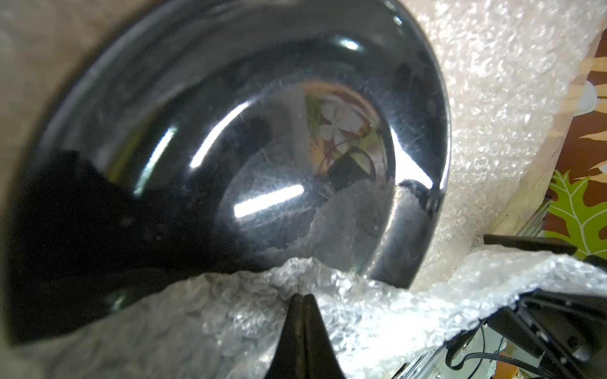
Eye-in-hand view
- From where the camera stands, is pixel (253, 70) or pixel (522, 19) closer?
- pixel (253, 70)
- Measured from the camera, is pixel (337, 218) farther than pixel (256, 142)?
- yep
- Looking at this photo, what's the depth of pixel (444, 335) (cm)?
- 14.4 cm
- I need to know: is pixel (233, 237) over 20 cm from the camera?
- nope
